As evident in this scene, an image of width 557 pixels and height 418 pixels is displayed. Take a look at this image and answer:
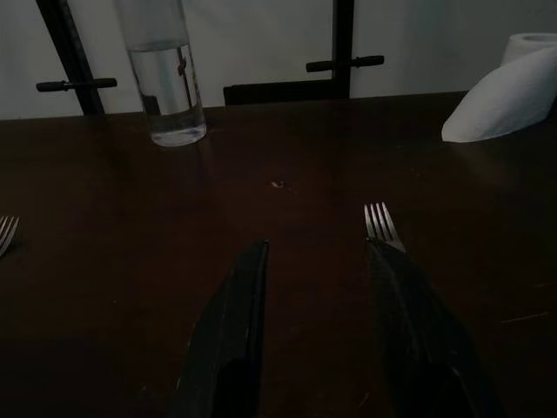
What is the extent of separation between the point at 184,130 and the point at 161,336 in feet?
0.929

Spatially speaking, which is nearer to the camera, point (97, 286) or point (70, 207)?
point (97, 286)

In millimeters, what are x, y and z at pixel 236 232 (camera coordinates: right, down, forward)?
(-33, 23, 281)

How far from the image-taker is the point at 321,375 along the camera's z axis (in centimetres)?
17.8

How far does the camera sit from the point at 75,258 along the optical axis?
0.884 ft

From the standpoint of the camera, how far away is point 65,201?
33.9 centimetres

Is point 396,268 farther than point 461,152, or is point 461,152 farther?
point 461,152

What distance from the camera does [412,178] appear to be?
335 millimetres

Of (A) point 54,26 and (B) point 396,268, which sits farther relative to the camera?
(A) point 54,26

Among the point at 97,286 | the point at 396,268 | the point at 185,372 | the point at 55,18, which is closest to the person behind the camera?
the point at 185,372

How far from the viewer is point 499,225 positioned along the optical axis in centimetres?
26.9

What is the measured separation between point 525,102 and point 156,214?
15.85 inches

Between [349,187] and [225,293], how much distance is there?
0.261 m

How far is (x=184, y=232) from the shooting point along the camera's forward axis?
0.285m

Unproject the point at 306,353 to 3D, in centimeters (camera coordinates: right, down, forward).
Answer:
(1.5, 8.0, 18.8)

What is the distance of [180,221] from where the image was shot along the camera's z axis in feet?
0.978

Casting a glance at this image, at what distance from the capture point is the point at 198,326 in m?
0.076

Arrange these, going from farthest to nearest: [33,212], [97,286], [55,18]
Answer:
[55,18], [33,212], [97,286]

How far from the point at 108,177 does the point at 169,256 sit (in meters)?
0.166

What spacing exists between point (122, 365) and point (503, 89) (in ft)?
1.429

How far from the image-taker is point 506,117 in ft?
1.279

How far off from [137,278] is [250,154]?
0.202 metres

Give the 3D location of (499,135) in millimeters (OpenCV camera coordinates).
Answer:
(251, -77, 401)
